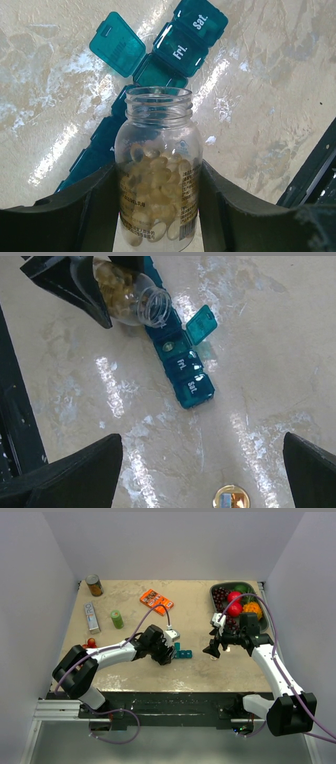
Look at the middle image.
Is the gap between the fingertips and the round gold cap seen at (x=231, y=504) smaller than 80 millimeters? Format: JSON -> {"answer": false}
